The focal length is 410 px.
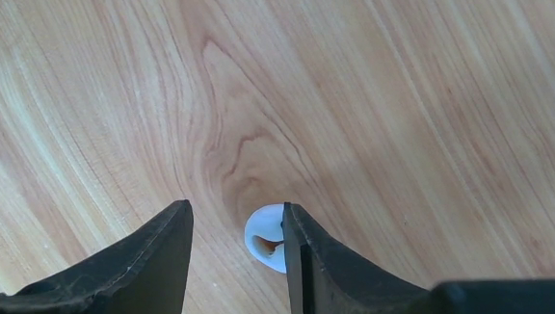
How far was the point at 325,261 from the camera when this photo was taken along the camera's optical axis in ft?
0.289

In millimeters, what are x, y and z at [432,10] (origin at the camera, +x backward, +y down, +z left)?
(-142, -49, -52)

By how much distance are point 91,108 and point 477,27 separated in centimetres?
15.1

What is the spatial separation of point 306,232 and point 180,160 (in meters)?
0.080

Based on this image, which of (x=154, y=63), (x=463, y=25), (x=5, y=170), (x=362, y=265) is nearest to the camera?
(x=362, y=265)

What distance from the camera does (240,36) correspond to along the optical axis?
15.5 centimetres

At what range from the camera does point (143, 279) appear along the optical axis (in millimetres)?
84

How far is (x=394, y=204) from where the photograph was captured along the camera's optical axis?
0.518 ft

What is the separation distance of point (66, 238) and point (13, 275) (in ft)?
0.136

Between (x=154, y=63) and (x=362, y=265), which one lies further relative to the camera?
(x=154, y=63)

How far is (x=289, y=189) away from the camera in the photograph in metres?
0.164

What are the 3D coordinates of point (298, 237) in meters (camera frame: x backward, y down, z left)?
(-0.110, 0.021, -0.005)

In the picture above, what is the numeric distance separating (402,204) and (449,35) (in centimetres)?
6.2

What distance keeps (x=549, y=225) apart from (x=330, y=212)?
0.076 metres

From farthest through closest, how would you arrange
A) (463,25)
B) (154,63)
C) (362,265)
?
1. (154,63)
2. (463,25)
3. (362,265)

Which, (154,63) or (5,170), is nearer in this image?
(154,63)

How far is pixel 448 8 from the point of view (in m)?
0.141

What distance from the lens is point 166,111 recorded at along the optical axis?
0.167 meters

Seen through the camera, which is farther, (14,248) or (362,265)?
(14,248)

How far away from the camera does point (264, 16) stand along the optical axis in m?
0.152

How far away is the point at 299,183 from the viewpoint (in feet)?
0.534

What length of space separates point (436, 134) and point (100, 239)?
0.149 meters

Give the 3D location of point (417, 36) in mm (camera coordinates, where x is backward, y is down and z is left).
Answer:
(-145, -41, -48)
